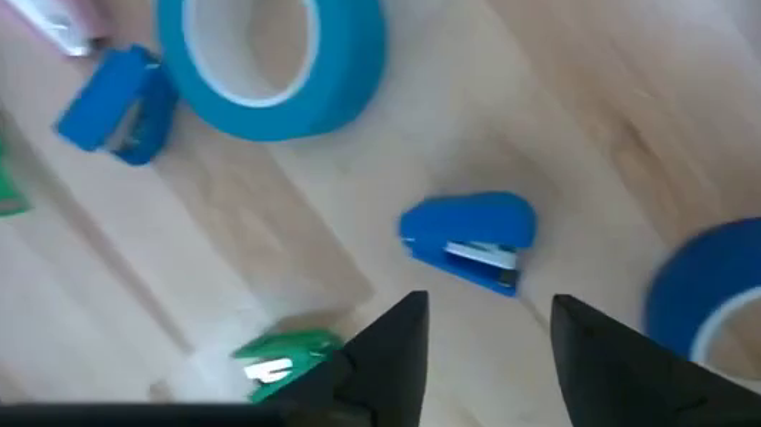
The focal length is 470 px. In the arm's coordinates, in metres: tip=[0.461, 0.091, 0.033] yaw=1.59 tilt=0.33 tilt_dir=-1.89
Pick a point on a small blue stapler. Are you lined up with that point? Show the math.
Small blue stapler: at (470, 240)
Going straight down, the gripper lands at: (516, 270)
Offset right in the picture ≈ -0.013 m
Offset up in the picture ≈ 0.009 m
Picture right, in the arm's axes = (cos(yaw), sin(yaw)) = (cos(1.59), sin(1.59)) = (-0.019, 1.000)
Picture up, in the arm's axes = (-sin(yaw), cos(yaw)) = (-1.000, -0.019)
Move = offset right × picture right + offset up × picture up = -0.013 × (-0.019, 1.000) + 0.009 × (-1.000, -0.019) = (-0.009, -0.013) m
Goal = tip + move = (0.461, 0.091) + (-0.009, -0.013) = (0.452, 0.078) m
Length of the move = √((-0.009)² + (-0.013)²) = 0.016 m
Lined up (within 0.02 m)? 0.016 < 0.02, so yes
